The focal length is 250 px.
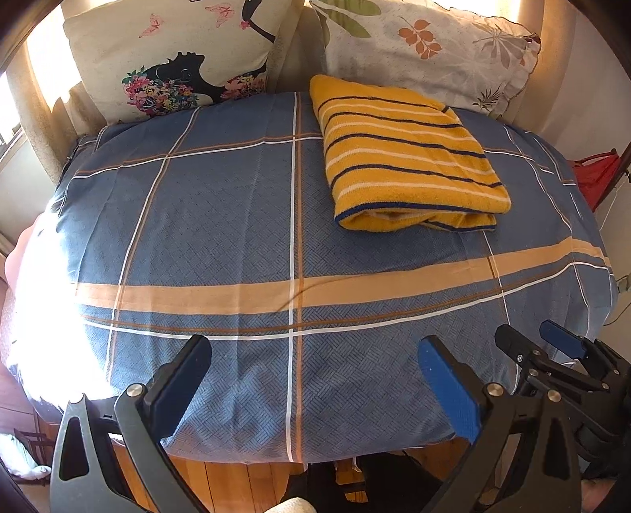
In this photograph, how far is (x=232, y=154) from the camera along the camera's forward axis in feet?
0.92

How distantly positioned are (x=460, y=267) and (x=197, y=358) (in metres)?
0.23

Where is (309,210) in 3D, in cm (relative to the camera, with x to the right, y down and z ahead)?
(-0.5, -4.5, 23.4)

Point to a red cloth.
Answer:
[595, 175]

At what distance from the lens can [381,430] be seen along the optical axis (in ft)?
0.46

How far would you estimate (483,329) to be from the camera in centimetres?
17.8

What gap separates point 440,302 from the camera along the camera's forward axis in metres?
0.19

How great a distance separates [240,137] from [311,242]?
7.77 inches

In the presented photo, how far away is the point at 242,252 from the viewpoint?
0.695 ft

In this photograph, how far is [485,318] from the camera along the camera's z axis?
18.4 centimetres

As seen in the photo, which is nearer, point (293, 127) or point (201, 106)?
point (293, 127)

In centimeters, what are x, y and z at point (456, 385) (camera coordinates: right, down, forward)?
(5.0, 4.5, 6.7)

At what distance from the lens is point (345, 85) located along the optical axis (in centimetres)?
26.8

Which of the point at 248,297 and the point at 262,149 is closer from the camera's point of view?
the point at 248,297

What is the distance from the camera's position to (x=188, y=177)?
0.855 feet

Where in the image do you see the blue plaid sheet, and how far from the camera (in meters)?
(221, 220), 0.230 meters

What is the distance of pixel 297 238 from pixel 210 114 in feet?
0.96

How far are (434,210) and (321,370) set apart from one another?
16.3cm

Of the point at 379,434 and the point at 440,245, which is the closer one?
the point at 379,434
